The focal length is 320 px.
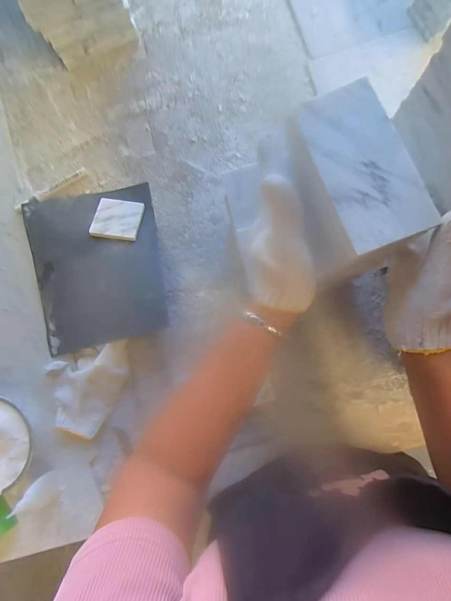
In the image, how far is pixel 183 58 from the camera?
1.958ft

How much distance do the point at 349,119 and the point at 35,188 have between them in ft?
1.83

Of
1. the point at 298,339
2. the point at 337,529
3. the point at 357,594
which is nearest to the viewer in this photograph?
the point at 357,594

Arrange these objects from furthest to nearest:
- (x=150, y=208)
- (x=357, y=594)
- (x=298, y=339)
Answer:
(x=150, y=208) > (x=298, y=339) > (x=357, y=594)

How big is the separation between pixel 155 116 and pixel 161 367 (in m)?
0.46

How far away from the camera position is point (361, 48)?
54.7 centimetres

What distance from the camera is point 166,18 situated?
1.992 ft

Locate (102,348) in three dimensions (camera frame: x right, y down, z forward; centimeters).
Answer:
(-20.8, 8.1, 54.2)

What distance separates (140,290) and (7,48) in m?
0.56

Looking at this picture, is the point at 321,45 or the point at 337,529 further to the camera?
the point at 321,45

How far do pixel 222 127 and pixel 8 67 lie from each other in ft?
1.45

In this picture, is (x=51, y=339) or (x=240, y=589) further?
(x=51, y=339)

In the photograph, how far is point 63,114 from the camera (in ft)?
2.00

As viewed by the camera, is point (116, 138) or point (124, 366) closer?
point (124, 366)

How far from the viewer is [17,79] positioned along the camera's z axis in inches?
24.46

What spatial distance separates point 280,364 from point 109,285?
1.019 ft

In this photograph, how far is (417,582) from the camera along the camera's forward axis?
0.20 metres

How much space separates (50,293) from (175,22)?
1.817ft

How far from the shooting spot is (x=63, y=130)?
608mm

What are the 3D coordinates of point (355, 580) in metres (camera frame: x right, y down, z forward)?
(0.080, 0.173, 0.199)

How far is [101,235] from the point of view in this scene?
53.9 centimetres

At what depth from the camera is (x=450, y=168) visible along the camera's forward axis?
28.9 cm

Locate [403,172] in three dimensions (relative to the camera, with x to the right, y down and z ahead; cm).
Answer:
(15.3, -11.0, 27.7)
